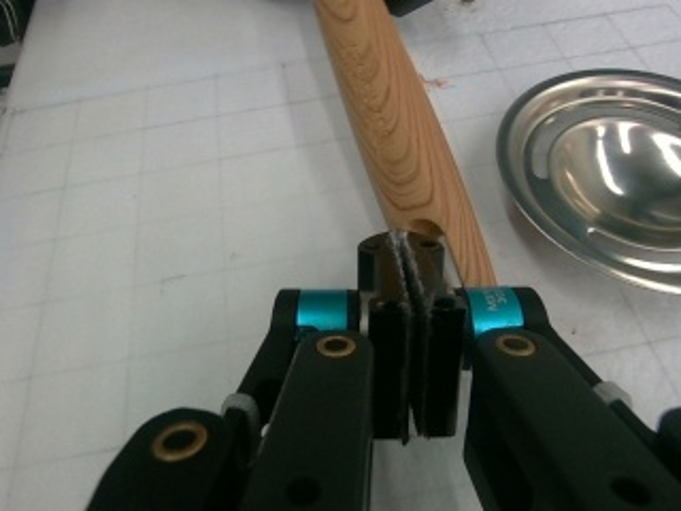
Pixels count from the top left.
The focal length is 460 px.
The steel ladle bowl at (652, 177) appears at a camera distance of 4 inches.
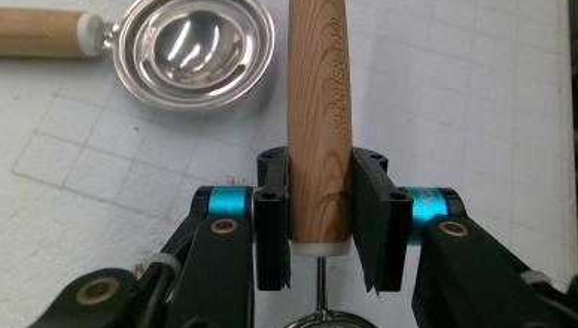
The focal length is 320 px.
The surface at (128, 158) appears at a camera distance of 6 inches.
